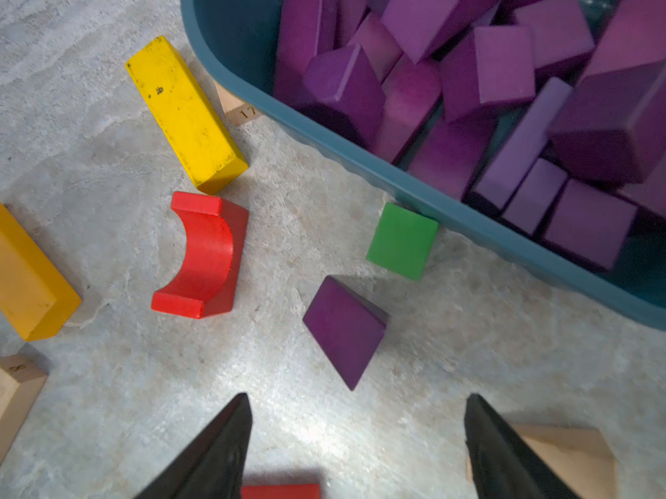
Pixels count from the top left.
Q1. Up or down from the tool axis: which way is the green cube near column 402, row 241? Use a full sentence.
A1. For pointing at the green cube near column 402, row 241, the required vertical shift in the tool frame is up.

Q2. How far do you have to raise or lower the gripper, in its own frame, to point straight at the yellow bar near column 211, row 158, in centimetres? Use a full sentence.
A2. In the tool frame, the vertical correction needed to align with the yellow bar near column 211, row 158 is 6 centimetres up.

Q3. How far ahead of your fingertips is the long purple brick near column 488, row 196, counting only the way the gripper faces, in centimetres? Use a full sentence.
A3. Along the tool axis, the long purple brick near column 488, row 196 sits beyond the tool tip by 6 centimetres.

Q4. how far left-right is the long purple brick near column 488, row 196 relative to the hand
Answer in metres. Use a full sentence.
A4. The horizontal offset in the image from the tool tip to the long purple brick near column 488, row 196 is 0.05 metres right.

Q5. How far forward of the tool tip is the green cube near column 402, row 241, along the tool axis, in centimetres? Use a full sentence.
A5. Along the gripper's pointing direction, the green cube near column 402, row 241 lies ahead of the fingertips by 6 centimetres.

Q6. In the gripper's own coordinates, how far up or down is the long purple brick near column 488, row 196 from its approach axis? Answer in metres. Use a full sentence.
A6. The up/down move of the end effector in its own frame that lines it up with the long purple brick near column 488, row 196 is 0.05 metres up.

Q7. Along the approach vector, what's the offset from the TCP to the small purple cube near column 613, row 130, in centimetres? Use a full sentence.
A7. The remaining forward travel before the fingers are even with the small purple cube near column 613, row 130 is 4 centimetres.

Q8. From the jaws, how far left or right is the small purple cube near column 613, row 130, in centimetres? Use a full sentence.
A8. The arm's lateral step to align the jaws with the small purple cube near column 613, row 130 is 9 centimetres right.

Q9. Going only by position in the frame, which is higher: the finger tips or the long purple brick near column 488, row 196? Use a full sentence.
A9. In the frame, the long purple brick near column 488, row 196 appears higher than the finger tips.

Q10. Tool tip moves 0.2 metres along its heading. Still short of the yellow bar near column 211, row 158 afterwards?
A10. no

